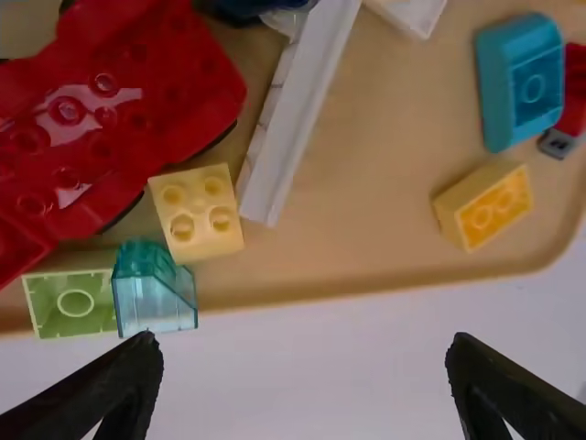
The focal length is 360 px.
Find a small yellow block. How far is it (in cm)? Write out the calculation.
Pixel: (196, 205)
Opposite edges: (187, 171), (207, 258)
Apparent span = sqrt((207 - 187)^2 + (258 - 171)^2) = 89 px
Actual span: about 4.0 cm
Depth = focal length * actual span / apparent span = 360 * 4.0 / 89 = 16.2 cm
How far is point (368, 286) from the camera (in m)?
0.220
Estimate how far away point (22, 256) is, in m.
0.133
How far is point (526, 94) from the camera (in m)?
0.182
